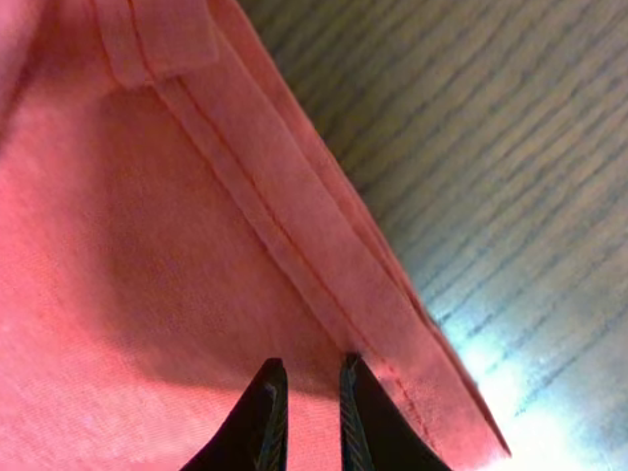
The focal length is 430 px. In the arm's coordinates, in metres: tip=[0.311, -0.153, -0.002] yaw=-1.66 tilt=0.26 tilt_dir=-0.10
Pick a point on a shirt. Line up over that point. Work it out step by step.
Shirt: pixel (89, 235)
Where the gripper would land: (310, 370)
Offset right in the picture ~ -0.051 m
Offset up in the picture ~ 0.034 m
Picture right, in the arm's axes = (cos(yaw), sin(yaw)) = (cos(-1.66), sin(-1.66)) = (-0.089, -0.996)
Picture up, in the arm's axes = (-sin(yaw), cos(yaw)) = (0.996, -0.089)
Move = offset right * picture right + offset up * picture up = -0.051 * (-0.089, -0.996) + 0.034 * (0.996, -0.089) = (0.038, 0.048) m
Goal = tip + move = (0.311, -0.153) + (0.038, 0.048) = (0.349, -0.105) m
Distance to move = sqrt(0.038**2 + 0.048**2) = 0.061 m
Lined up before the move (within 0.02 m)? 0.061 >= 0.02, so no
